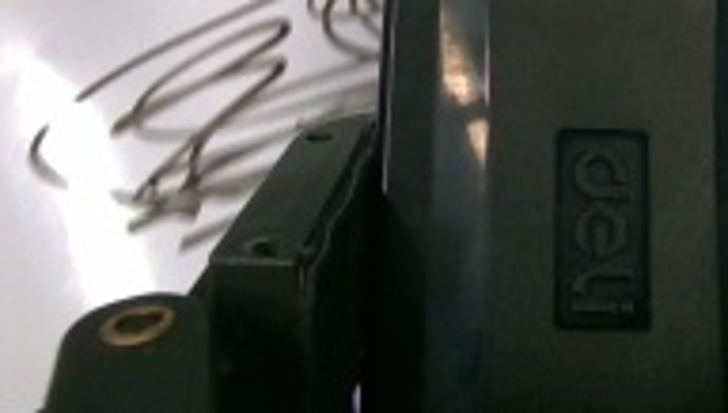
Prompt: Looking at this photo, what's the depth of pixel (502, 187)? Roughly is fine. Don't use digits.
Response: Three inches.

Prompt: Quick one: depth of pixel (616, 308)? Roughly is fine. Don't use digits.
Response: Three inches.

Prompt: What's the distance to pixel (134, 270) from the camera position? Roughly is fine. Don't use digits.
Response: Six inches.

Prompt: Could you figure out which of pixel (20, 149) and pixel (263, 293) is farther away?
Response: Pixel (20, 149).

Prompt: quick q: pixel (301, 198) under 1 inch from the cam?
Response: No.

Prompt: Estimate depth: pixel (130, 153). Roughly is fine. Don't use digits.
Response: Six inches.

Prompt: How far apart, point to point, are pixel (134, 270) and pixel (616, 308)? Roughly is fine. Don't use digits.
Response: Four inches.

